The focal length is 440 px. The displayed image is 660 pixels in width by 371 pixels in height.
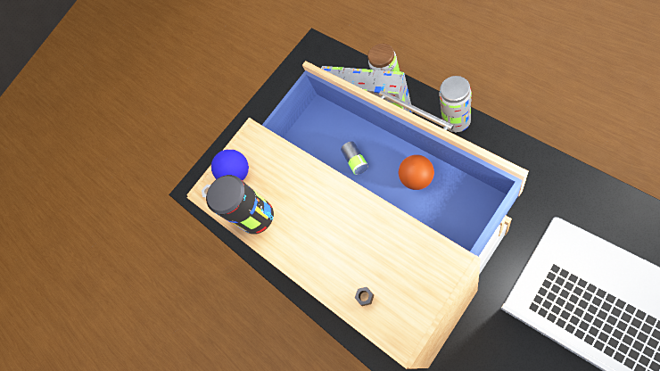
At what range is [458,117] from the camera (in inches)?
40.64

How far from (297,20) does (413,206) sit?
78.61 inches

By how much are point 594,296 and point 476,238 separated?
0.32 m

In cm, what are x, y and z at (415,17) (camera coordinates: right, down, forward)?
(45.0, -88.7, 230.3)

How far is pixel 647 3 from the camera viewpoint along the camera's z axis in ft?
6.42

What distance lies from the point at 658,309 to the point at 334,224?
0.66 metres

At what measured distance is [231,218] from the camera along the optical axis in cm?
70.7

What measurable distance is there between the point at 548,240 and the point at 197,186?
29.33 inches

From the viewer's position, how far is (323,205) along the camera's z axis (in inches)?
30.45

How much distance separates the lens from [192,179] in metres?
1.29

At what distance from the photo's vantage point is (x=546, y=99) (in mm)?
1925

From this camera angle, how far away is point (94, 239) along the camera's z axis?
2.35m

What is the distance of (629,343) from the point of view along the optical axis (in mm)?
821

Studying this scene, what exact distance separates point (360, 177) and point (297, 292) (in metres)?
0.36

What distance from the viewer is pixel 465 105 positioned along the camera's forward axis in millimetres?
996

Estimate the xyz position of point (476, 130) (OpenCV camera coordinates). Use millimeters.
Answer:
(370, -138, 1090)

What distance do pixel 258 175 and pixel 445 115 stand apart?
1.600 feet

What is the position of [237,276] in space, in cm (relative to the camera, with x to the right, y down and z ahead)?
(-42.1, 41.5, 203.8)
